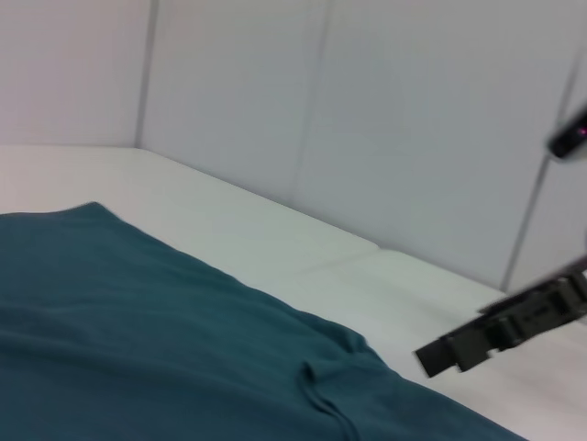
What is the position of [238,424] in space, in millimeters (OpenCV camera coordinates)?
(-32, 131, 368)

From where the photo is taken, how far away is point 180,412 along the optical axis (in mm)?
366

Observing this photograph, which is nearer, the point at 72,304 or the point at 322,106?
the point at 72,304

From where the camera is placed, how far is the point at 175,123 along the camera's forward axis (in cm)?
112.3

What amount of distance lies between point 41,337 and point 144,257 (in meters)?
0.21

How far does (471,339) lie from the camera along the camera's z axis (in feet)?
1.38

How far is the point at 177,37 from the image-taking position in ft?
3.58

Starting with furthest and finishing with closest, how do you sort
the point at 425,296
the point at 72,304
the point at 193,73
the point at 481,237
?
the point at 193,73
the point at 481,237
the point at 425,296
the point at 72,304

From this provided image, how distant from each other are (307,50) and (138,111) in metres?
0.40

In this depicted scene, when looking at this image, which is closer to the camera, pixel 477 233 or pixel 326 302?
pixel 326 302

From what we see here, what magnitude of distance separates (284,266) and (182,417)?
0.34 meters

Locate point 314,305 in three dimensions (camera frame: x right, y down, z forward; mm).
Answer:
(29, 87, 598)

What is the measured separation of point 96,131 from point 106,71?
0.381ft

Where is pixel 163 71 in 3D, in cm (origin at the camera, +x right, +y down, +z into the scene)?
(-24.6, -30.5, 112.1)

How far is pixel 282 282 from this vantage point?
2.093ft

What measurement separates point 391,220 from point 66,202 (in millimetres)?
482

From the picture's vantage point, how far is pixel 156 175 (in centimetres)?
98.2

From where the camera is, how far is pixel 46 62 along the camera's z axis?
3.147ft

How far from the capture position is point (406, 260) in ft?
2.77

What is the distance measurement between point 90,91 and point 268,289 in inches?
25.34

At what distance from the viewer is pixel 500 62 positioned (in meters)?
0.78

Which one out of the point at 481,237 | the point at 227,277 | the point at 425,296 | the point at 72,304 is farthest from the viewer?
the point at 481,237

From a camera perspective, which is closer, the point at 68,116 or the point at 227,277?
the point at 227,277
